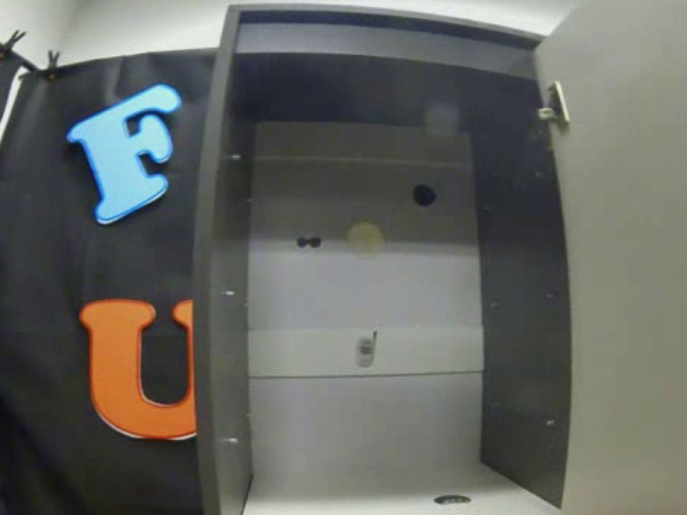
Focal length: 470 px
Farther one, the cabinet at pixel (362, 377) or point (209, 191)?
the cabinet at pixel (362, 377)

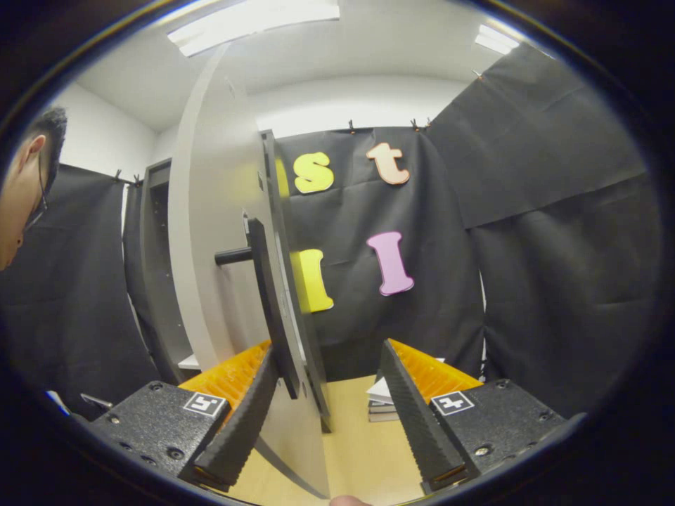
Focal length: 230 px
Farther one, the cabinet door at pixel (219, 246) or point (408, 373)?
the cabinet door at pixel (219, 246)

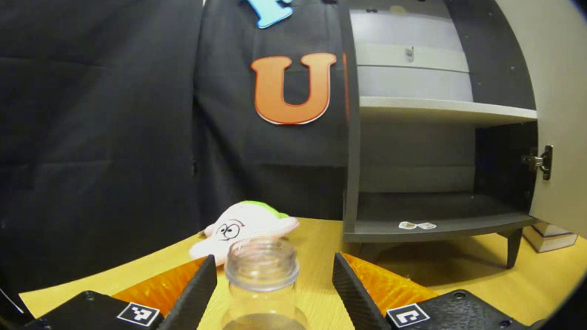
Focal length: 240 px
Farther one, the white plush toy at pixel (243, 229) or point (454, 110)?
the white plush toy at pixel (243, 229)

